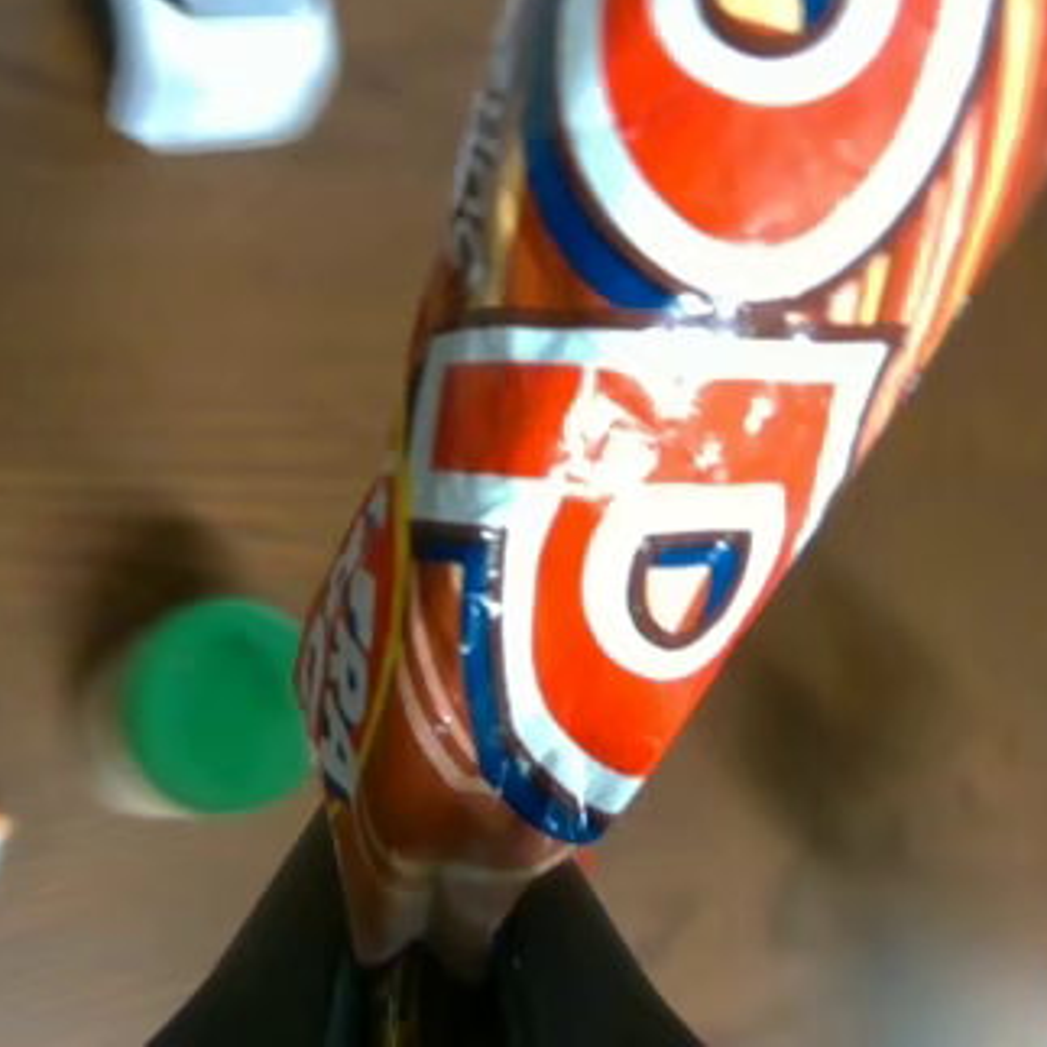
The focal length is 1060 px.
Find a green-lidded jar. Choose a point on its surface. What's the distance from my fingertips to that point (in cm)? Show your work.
Where the fingertips would meet: at (399, 837), depth ≈ 9.5 cm
Green-lidded jar: at (196, 737), depth ≈ 31.8 cm
Forward = object depth - fingertip depth = 31.8 - 9.5 = 22.3 cm
Right of the fingertips ≈ -6.4 cm
Down from the fingertips ≈ 4.9 cm
Straight-line distance = √(forward² + right² + down²) = √(22.3² + (-6.4)² + 4.9²) = 23.7 cm
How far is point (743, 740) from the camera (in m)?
0.539
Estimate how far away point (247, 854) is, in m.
0.400
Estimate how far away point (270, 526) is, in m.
0.443
